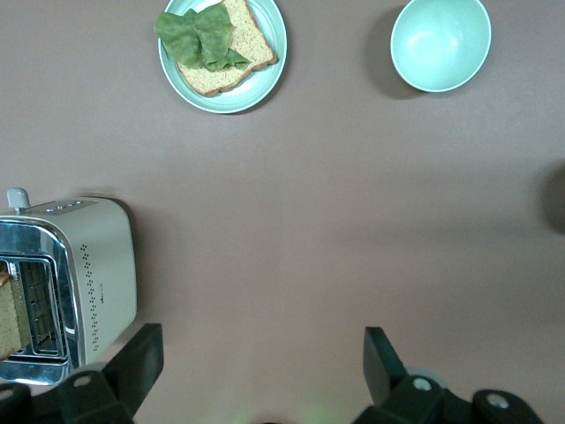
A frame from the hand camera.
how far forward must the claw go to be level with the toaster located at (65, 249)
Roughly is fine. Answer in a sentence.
Along where the gripper points, the separation between its tips and the toaster located at (65, 249) is 28 centimetres.
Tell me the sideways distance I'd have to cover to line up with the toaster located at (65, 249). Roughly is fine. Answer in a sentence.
The arm's lateral step to align the jaws with the toaster located at (65, 249) is 28 centimetres to the left.
